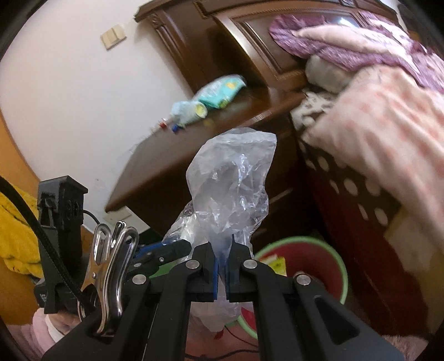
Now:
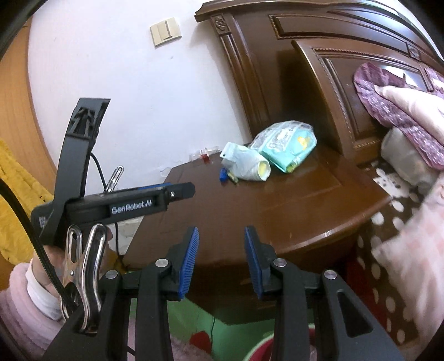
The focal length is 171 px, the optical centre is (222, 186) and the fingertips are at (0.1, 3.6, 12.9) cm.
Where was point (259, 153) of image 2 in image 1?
[197, 101]
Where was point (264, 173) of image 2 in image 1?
[201, 112]
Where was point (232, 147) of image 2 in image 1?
[177, 105]
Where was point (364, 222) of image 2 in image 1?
[288, 120]
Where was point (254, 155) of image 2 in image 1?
[192, 103]
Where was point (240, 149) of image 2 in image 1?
[183, 103]
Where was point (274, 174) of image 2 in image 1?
[211, 113]
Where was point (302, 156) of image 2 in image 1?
[231, 95]
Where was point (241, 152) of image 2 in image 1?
[184, 105]
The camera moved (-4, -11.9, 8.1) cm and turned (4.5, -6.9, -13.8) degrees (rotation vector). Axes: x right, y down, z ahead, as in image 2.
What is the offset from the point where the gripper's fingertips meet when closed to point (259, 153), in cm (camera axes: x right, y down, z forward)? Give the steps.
In image 1: (197, 101)
Lens distortion: too large to triangulate
Depth ≈ 33.3 cm
Right of the camera ≈ 7.6 cm
Down from the camera ≈ -6.6 cm
From the fingertips = (right, down, depth) − fingertips = (7.6, -6.6, 33.3) − (0.1, 3.6, 12.9) = (7.5, -10.2, 20.4) cm
Between the fingers? no
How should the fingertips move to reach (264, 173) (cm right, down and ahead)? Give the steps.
In image 1: (201, 112)
Lens distortion: too large to triangulate
Depth ≈ 30.5 cm
Right of the camera = (x − centre x) × depth / focal length = (264 − 222) × 30.5 / 171 = 7.5 cm
Down from the camera = (y − centre y) × depth / focal length = (173 − 186) × 30.5 / 171 = -2.3 cm
From the fingertips = (right, down, depth) − fingertips = (7.5, -2.3, 30.5) − (0.1, 3.6, 12.9) = (7.4, -5.9, 17.6) cm
Between the fingers? no
